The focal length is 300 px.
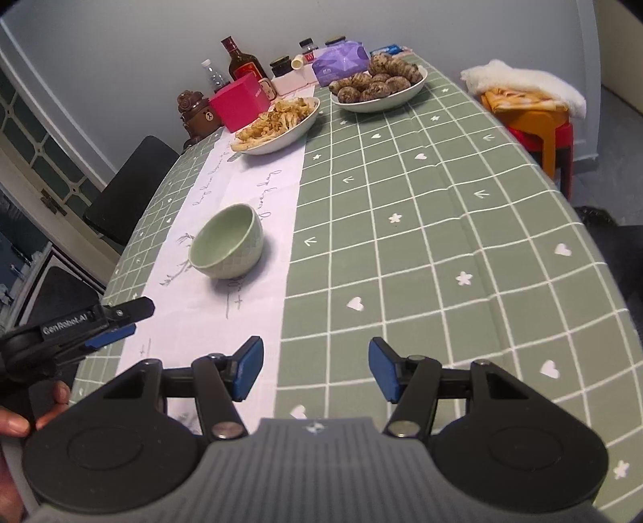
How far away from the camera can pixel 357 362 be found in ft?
0.75

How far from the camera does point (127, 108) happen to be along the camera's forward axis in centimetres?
84.1

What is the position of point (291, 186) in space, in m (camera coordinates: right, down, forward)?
(-0.037, -0.122, 0.420)

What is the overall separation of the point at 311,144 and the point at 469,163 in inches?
10.94

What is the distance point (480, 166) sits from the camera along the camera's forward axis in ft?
0.95

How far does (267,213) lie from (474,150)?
0.28m

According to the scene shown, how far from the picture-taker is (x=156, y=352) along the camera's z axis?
1.119 ft

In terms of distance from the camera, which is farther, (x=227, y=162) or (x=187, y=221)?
(x=227, y=162)

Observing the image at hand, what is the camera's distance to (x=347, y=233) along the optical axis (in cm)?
31.9

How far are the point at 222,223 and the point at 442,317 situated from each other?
278 mm

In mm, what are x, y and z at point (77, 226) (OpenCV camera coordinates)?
(-1573, -298, 1497)

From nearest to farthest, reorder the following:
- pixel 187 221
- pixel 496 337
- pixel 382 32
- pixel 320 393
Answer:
pixel 496 337
pixel 320 393
pixel 187 221
pixel 382 32

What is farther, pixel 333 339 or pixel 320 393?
pixel 333 339

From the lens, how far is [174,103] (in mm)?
853

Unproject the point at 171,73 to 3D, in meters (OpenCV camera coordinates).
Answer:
(-0.491, -0.666, 0.763)

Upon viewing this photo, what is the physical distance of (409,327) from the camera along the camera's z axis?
0.23 meters

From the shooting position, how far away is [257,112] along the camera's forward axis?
2.298 feet

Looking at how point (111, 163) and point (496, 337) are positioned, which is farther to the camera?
point (111, 163)

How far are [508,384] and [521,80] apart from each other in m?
0.86

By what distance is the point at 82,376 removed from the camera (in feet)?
1.30

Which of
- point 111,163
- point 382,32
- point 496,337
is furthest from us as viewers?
point 111,163

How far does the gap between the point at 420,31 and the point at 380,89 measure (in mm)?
586

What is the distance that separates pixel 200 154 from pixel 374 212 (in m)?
0.63
